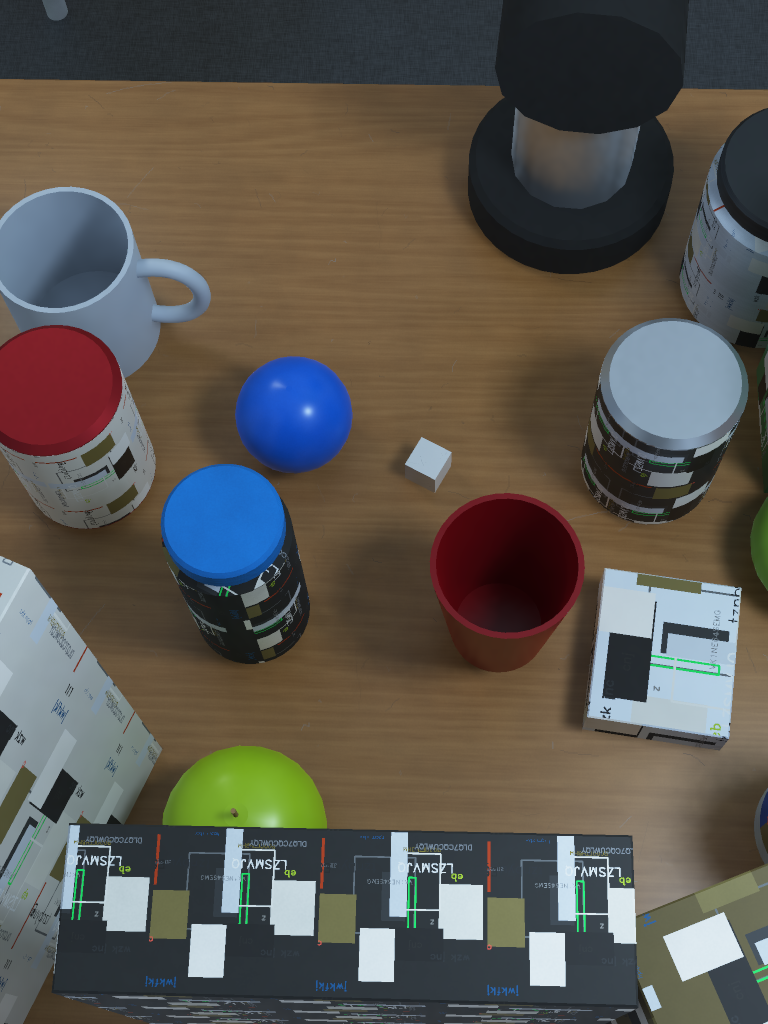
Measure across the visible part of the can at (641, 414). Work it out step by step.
Physical span: about 7.1 cm
Edge pixels: (594, 399), (728, 443)
Apparent span = sqrt((728 - 594)^2 + (443 - 399)^2) = 141 px
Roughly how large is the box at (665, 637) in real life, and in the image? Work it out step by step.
Physical span: about 8.5 cm
Edge pixels: (654, 739), (673, 578)
Apparent span = sqrt((673 - 654)^2 + (739 - 578)^2) = 162 px
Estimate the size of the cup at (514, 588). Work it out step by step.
Physical span: about 7.4 cm
Edge pixels: (439, 531), (560, 622)
Apparent span = sqrt((560 - 439)^2 + (622 - 531)^2) = 151 px
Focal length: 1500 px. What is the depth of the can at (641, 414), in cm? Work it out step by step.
Depth = focal length * physical span / apparent span = 1500 * 7.1 / 141 = 75.5 cm
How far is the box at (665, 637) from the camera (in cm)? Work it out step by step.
Depth = focal length * physical span / apparent span = 1500 * 8.5 / 162 = 78.7 cm
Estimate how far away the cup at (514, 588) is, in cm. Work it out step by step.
Depth = focal length * physical span / apparent span = 1500 * 7.4 / 151 = 73.5 cm
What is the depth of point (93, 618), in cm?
82.7
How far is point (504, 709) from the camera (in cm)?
80.2
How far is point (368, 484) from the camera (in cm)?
85.2
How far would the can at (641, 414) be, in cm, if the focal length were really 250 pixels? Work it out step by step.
Depth = focal length * physical span / apparent span = 250 * 7.1 / 141 = 12.6 cm
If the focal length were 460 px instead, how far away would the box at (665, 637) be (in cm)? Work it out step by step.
Depth = focal length * physical span / apparent span = 460 * 8.5 / 162 = 24.1 cm
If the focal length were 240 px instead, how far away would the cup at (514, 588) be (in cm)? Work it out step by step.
Depth = focal length * physical span / apparent span = 240 * 7.4 / 151 = 11.8 cm
